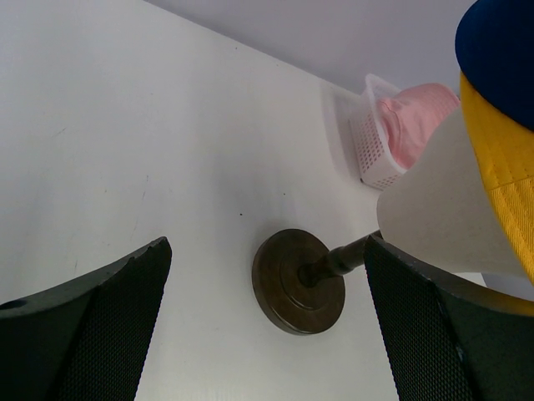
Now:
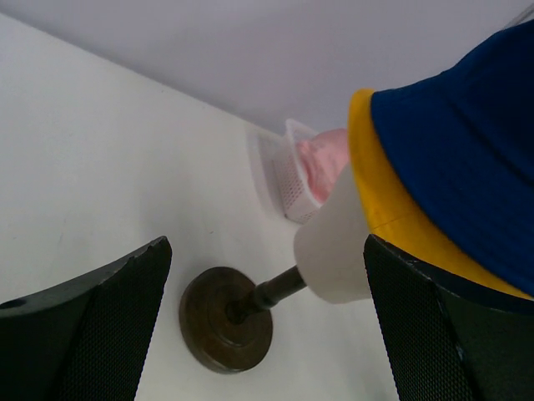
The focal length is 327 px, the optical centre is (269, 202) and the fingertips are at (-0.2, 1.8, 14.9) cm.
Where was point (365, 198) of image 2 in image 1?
[481, 150]
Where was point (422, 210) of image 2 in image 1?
out of view
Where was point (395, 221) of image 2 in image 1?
[525, 181]
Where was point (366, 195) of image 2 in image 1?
[483, 146]
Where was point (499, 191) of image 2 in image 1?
out of view
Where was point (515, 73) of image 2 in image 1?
out of view
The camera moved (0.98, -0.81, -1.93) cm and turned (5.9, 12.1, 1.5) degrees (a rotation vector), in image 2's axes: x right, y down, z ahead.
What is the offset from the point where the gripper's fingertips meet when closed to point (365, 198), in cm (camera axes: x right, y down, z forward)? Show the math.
Same point in image 1: (481, 150)
Lens distortion: small, but the point shifts too little to triangulate reliably
Depth by eye ≈ 22.7 cm
Right of the camera = (x − centre x) × depth ÷ focal length = (365 − 269) × 22.7 ÷ 327 = 6.7 cm
Down from the camera = (y − centre y) × depth ÷ focal length = (198 − 202) × 22.7 ÷ 327 = -0.3 cm
Offset = (right, down, depth) − fingertips = (6.7, -0.3, 22.7) − (-0.2, 1.8, 14.9) = (6.9, -2.1, 7.8) cm
Would the fingertips close on that exact spot? no
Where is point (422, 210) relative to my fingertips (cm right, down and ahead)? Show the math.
Same point in image 1: out of view, so can't triangulate
Depth by eye ≈ 21.9 cm
Right of the camera = (x − centre x) × depth ÷ focal length = (422 − 269) × 21.9 ÷ 327 = 10.2 cm
Down from the camera = (y − centre y) × depth ÷ focal length = (210 − 202) × 21.9 ÷ 327 = 0.5 cm
Offset = (right, down, depth) − fingertips = (10.2, 0.5, 21.9) − (-0.2, 1.8, 14.9) = (10.4, -1.3, 7.0) cm
Would the fingertips close on that exact spot? no
